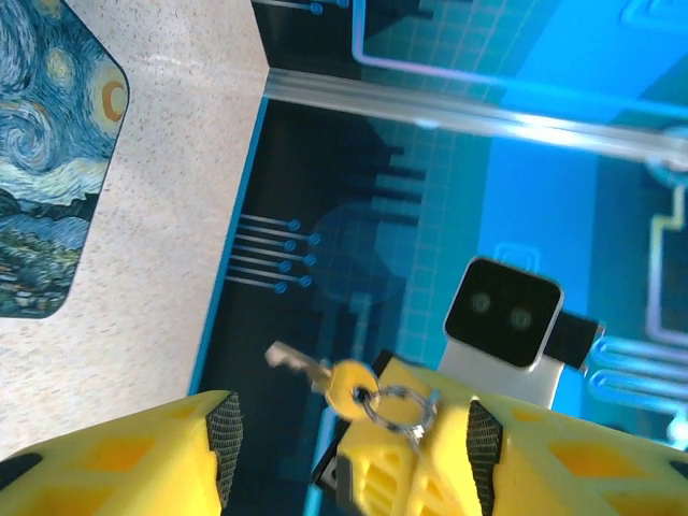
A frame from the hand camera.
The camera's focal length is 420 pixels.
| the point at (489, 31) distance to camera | 583 mm |
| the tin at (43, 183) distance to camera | 175 mm |
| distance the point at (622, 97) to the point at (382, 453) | 763 mm |
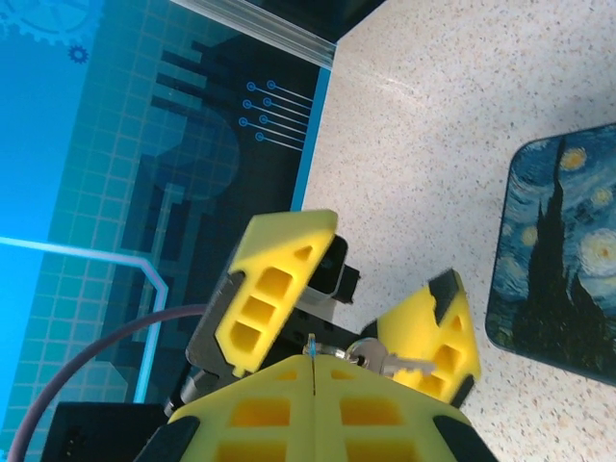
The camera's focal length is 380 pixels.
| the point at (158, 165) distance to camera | 688 mm |
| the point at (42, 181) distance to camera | 615 mm |
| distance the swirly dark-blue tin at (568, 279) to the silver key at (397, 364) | 111 mm |
